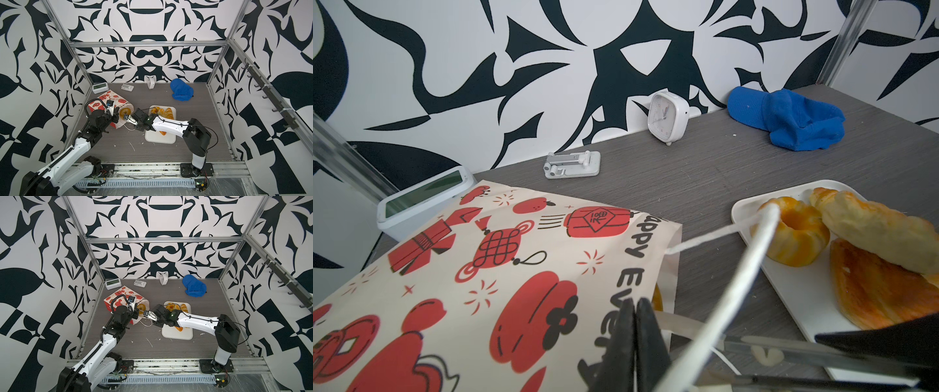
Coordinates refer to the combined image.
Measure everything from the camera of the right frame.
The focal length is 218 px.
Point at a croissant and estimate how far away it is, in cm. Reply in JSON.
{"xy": [871, 227], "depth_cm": 23.8}
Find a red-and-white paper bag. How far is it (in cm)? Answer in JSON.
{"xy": [502, 258], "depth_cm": 16.4}
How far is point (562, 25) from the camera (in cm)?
40.1
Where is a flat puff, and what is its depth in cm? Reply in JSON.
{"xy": [871, 295], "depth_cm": 24.5}
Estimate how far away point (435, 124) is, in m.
0.425
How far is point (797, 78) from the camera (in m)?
0.668
